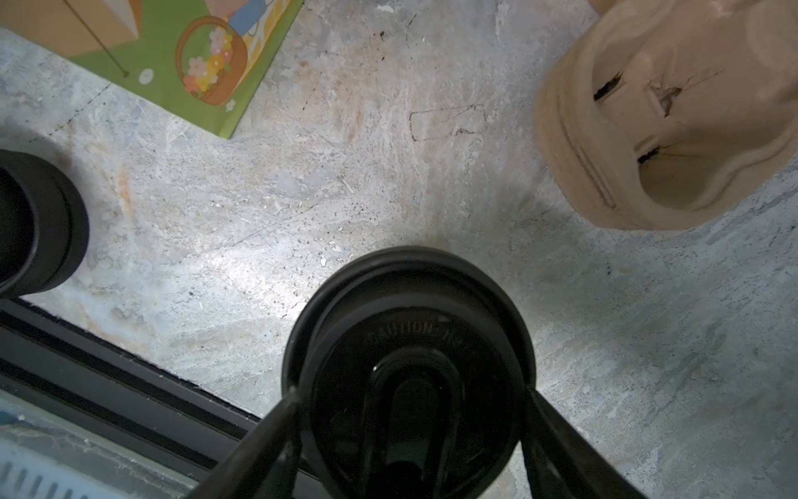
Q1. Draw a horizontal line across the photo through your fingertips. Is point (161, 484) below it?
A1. yes

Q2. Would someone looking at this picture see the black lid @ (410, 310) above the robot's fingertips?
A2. yes

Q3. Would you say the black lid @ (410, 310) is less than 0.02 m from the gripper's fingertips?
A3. no

